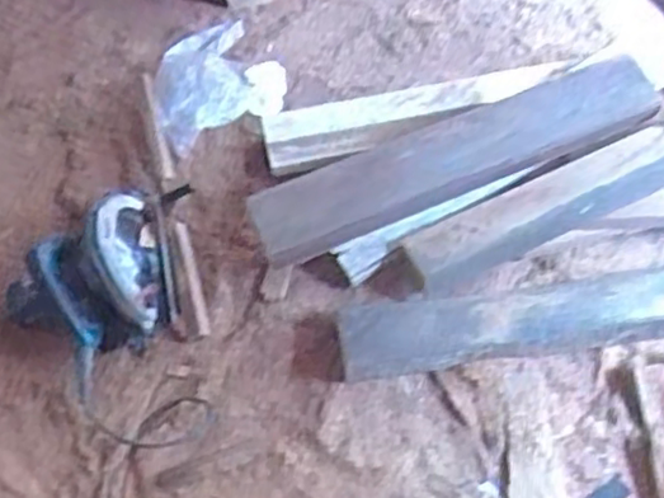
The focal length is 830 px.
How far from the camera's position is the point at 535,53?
1268 mm

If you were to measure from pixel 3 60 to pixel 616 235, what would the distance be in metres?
1.06

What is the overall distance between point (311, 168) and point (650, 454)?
593 mm

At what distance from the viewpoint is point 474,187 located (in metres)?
1.13

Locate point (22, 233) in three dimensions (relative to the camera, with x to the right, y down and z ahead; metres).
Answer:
(-0.475, -0.024, 1.301)

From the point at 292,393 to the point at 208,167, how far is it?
39.3 cm

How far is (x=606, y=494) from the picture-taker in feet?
3.33

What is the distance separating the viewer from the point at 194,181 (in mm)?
1300

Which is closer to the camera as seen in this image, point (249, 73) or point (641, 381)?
point (641, 381)

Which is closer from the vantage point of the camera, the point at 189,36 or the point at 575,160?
the point at 575,160

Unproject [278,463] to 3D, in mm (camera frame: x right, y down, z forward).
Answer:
(-70, 281, 1095)

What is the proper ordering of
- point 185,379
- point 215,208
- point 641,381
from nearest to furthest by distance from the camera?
point 641,381 → point 185,379 → point 215,208

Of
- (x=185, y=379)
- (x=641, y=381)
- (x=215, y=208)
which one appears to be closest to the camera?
(x=641, y=381)

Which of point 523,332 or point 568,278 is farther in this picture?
point 568,278

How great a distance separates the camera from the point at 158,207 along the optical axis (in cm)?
122.4

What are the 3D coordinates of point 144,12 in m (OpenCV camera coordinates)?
(-0.324, -0.410, 1.455)

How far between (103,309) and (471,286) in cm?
48.7

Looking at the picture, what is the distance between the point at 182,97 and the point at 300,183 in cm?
28.7

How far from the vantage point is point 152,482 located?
1.11 metres

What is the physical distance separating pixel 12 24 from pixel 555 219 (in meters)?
0.99

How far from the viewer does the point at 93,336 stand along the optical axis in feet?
3.60

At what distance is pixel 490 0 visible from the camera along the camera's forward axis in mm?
1312

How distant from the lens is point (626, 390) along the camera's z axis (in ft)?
3.46
